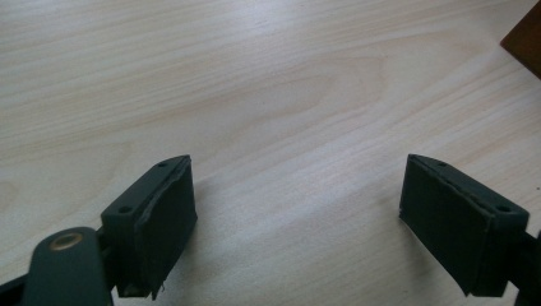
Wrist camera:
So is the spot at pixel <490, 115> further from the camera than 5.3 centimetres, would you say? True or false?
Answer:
true
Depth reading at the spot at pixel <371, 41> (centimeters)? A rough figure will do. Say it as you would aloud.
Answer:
fifteen centimetres
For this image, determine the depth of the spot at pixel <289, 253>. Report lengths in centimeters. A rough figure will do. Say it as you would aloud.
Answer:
ten centimetres
